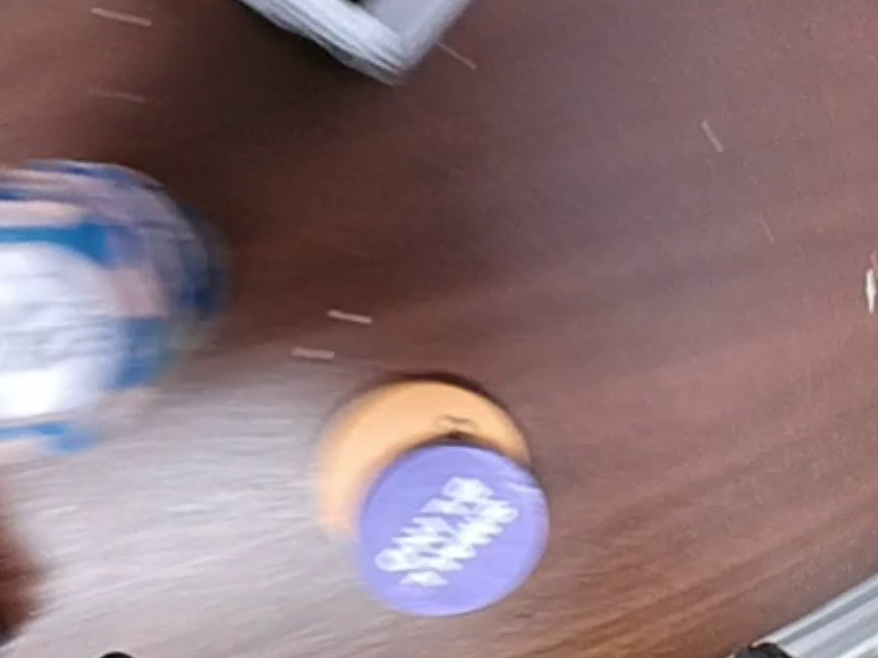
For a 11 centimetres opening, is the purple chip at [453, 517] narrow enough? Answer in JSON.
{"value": true}
